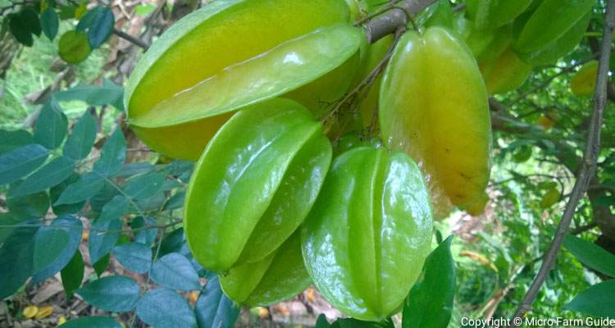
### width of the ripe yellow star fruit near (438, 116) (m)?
0.060

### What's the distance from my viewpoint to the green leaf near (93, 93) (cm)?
58.9

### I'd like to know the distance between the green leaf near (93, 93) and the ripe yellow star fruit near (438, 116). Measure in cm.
33.0

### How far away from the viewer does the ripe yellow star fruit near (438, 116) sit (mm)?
382

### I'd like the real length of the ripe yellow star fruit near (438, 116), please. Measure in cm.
9.8

